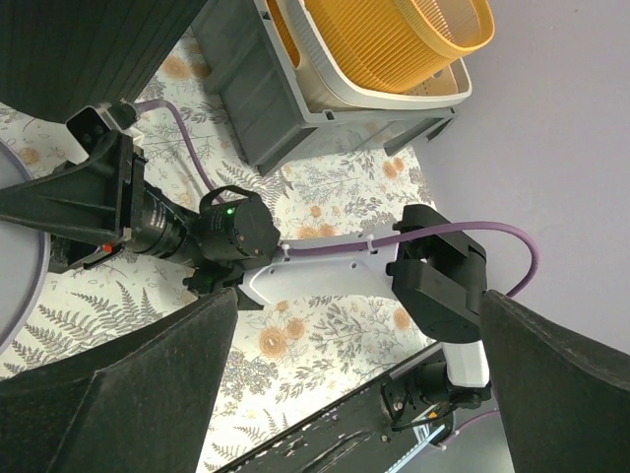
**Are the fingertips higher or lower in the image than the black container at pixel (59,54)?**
lower

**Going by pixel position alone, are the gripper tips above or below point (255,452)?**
above

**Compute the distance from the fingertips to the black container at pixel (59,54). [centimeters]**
39.4 cm

